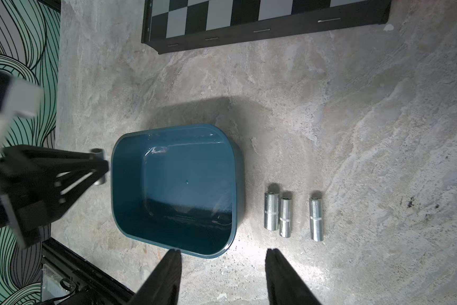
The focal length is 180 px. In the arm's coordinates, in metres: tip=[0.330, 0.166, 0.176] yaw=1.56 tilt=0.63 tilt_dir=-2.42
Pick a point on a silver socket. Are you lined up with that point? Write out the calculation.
Silver socket: at (271, 206)
Spot straight below the gripper: (273, 197)
Gap right in the image ≈ -0.003 m
Gap up in the image ≈ -0.012 m
Image right, in the arm's axes = (cos(yaw), sin(yaw)) = (cos(1.56), sin(1.56)) = (0.011, 1.000)
Image up, in the arm's axes = (-sin(yaw), cos(yaw)) = (-1.000, 0.011)
Move = gap right × image right + gap up × image up = -0.003 × (0.011, 1.000) + (-0.012) × (-1.000, 0.011) = (0.012, -0.003) m
Target = tip + move = (0.330, 0.166) + (0.012, -0.003) = (0.342, 0.163) m
Length of the move = √(0.012² + (-0.003)²) = 0.012 m
Lined up (within 0.02 m)? 0.012 < 0.02, so yes
